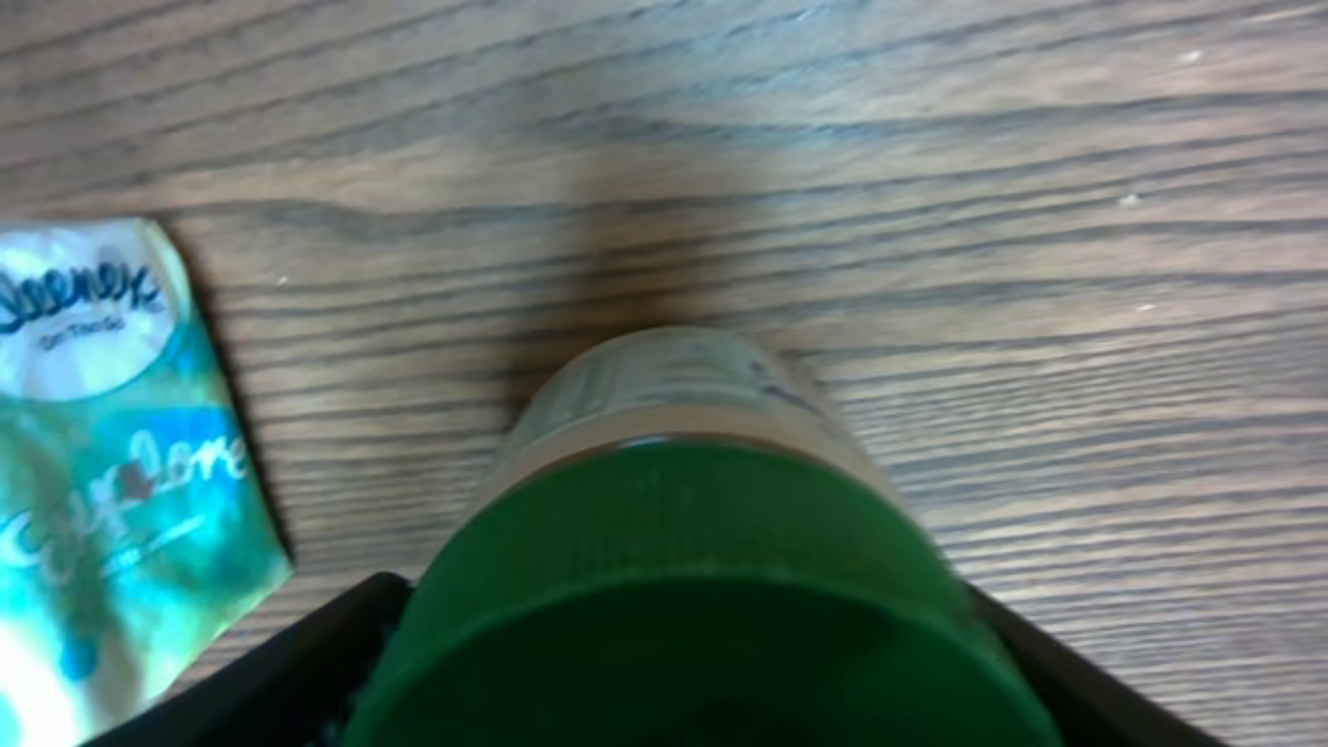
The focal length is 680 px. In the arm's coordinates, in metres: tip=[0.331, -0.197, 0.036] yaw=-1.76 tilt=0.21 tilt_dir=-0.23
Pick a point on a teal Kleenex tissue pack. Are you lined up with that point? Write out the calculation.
Teal Kleenex tissue pack: at (140, 548)
Where the gripper would land: (659, 491)
Error right in the image: about -0.083 m
Error up in the image: about 0.001 m
Image right, in the arm's axes = (cos(yaw), sin(yaw)) = (cos(-1.76), sin(-1.76)) = (-0.188, -0.982)
Image up, in the arm's axes = (-sin(yaw), cos(yaw)) = (0.982, -0.188)
Move = error right * image right + error up * image up = -0.083 * (-0.188, -0.982) + 0.001 * (0.982, -0.188) = (0.017, 0.081) m
New position = tip + move = (0.331, -0.197) + (0.017, 0.081) = (0.348, -0.116) m
Distance to move = sqrt(0.017^2 + 0.081^2) = 0.083 m
Lined up (within 0.02 m)? 0.083 >= 0.02, so no
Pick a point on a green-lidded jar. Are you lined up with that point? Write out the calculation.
Green-lidded jar: at (689, 592)
Where the gripper would land: (659, 491)
Error right in the image: about 0.002 m
Error up in the image: about 0.025 m, after correcting for the viewing angle (in raw pixels, the point is below the landing spot)
Image right, in the arm's axes = (cos(yaw), sin(yaw)) = (cos(-1.76), sin(-1.76)) = (-0.188, -0.982)
Image up, in the arm's axes = (-sin(yaw), cos(yaw)) = (0.982, -0.188)
Move = error right * image right + error up * image up = 0.002 * (-0.188, -0.982) + 0.025 * (0.982, -0.188) = (0.024, -0.007) m
New position = tip + move = (0.331, -0.197) + (0.024, -0.007) = (0.355, -0.204) m
Distance to move = sqrt(0.024^2 + (-0.007)^2) = 0.025 m
Lined up (within 0.02 m)? 0.025 >= 0.02, so no
